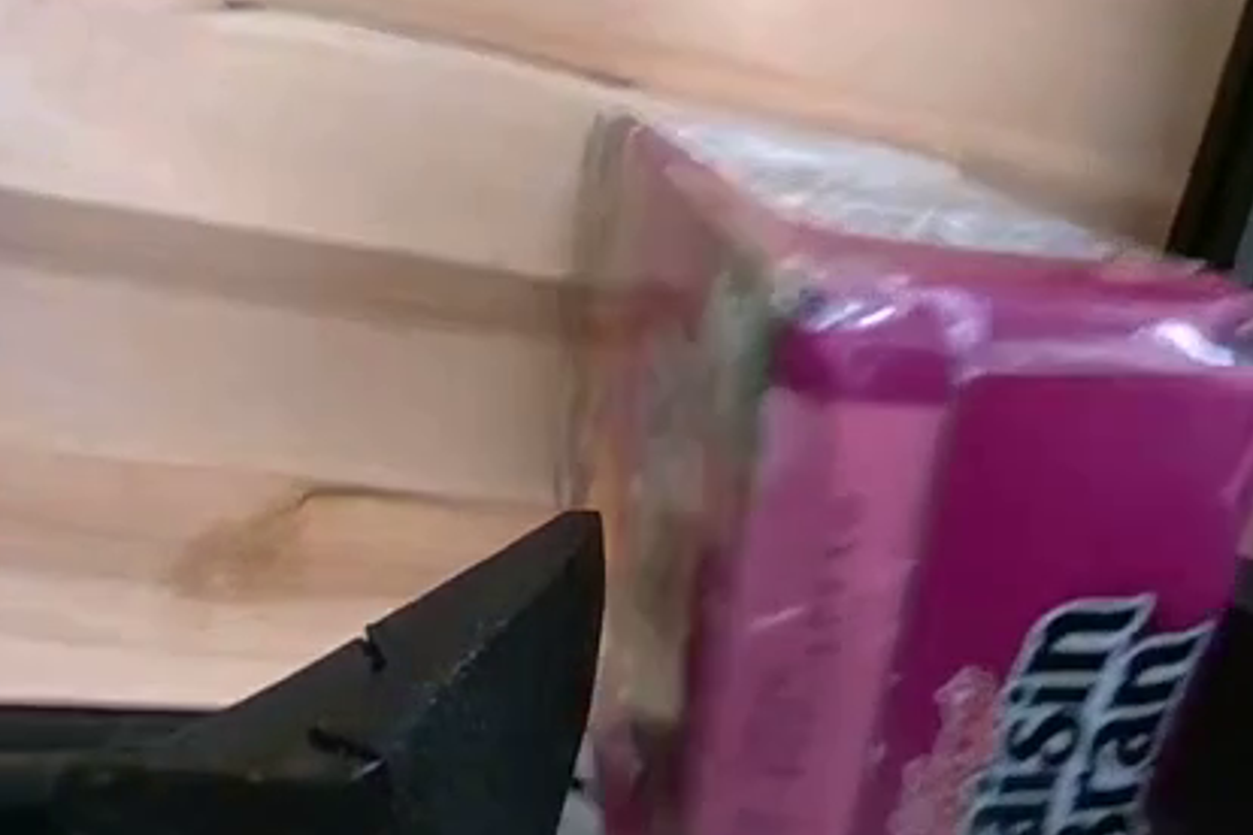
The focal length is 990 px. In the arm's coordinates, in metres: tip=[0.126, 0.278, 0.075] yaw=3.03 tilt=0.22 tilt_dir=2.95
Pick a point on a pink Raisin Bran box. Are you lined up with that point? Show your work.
Pink Raisin Bran box: pixel (997, 561)
Going straight down, the gripper lands at: (865, 546)
Offset right in the picture ≈ -0.004 m
Offset up in the picture ≈ 0.023 m
Picture right, in the arm's axes = (cos(yaw), sin(yaw)) = (cos(3.03), sin(3.03)) = (-0.994, 0.111)
Picture up, in the arm's axes = (-sin(yaw), cos(yaw)) = (-0.111, -0.994)
Move = offset right × picture right + offset up × picture up = -0.004 × (-0.994, 0.111) + 0.023 × (-0.111, -0.994) = (0.001, -0.023) m
New position = tip + move = (0.126, 0.278) + (0.001, -0.023) = (0.127, 0.255) m
Length of the move = √(0.001² + (-0.023)²) = 0.023 m
Lined up (within 0.02 m)? 0.023 ≥ 0.02, so no
